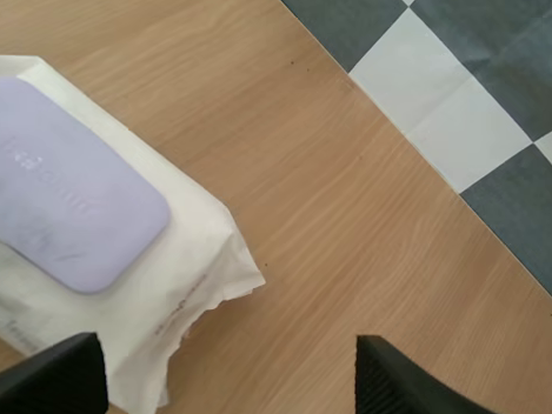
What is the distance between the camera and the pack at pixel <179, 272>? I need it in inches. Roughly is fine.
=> About 9in
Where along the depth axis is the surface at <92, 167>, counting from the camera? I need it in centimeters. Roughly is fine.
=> About 22cm
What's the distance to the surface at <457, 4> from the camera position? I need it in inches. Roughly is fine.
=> About 14in
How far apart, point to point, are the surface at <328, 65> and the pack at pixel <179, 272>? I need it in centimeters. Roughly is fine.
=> About 28cm
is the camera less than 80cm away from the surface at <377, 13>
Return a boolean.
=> True
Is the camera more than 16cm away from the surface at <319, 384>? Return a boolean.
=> True
